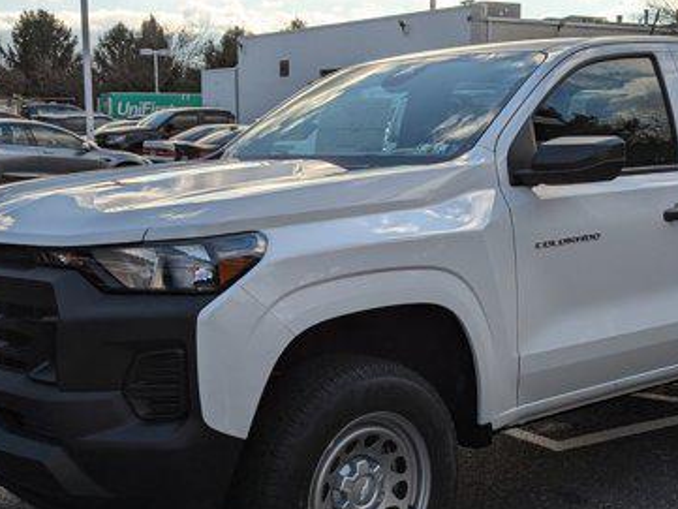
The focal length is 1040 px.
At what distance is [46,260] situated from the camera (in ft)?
9.99

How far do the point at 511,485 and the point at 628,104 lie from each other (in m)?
1.75

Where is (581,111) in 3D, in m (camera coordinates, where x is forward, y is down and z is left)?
(4.11, -0.57, -0.96)

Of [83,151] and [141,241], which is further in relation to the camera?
[83,151]

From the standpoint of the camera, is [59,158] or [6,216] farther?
[59,158]

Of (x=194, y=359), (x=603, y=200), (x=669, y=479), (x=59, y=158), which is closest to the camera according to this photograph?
(x=194, y=359)

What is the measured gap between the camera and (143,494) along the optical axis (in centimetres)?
290

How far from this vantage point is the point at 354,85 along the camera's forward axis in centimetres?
477

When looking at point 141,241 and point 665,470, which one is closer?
point 141,241

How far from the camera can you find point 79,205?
324 cm

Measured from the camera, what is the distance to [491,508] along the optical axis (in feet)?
14.3

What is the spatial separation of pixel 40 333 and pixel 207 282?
52cm

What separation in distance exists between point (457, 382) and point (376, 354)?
337 millimetres

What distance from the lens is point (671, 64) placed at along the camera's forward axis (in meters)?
4.50

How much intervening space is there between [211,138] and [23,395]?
692 inches

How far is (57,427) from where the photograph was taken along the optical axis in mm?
2916

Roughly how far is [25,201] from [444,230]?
1.36 meters

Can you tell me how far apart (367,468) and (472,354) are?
1.75ft

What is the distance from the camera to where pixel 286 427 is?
10.0 ft

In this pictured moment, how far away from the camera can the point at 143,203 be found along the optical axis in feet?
10.4

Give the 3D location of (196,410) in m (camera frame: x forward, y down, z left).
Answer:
(2.88, 0.43, 0.39)

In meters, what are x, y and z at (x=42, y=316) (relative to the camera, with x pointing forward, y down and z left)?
(3.02, 0.18, 0.85)

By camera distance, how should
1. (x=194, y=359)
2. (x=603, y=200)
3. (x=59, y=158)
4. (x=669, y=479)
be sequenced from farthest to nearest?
(x=59, y=158), (x=669, y=479), (x=603, y=200), (x=194, y=359)
